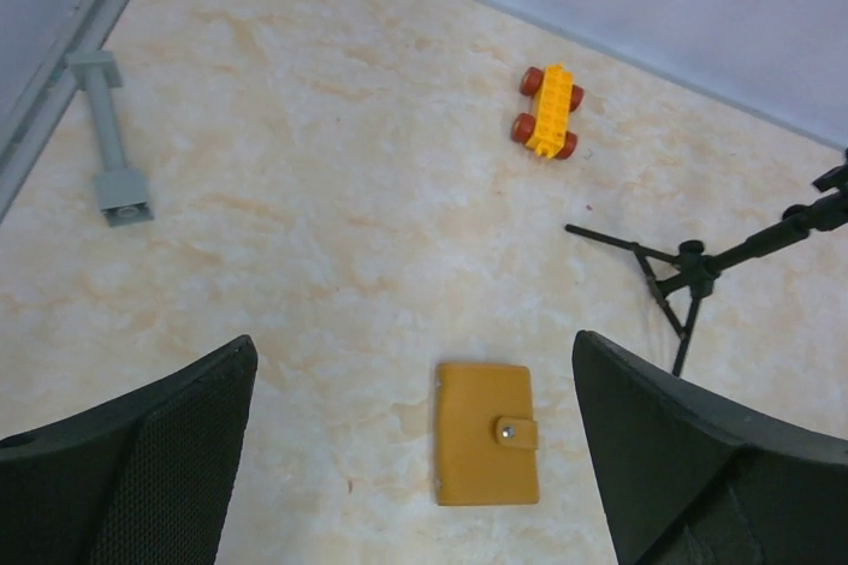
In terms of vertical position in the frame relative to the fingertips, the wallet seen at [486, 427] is further down.
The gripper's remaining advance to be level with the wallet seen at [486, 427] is 8.5 centimeters.
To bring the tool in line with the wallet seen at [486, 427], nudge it right.
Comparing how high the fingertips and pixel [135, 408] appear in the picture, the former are higher.
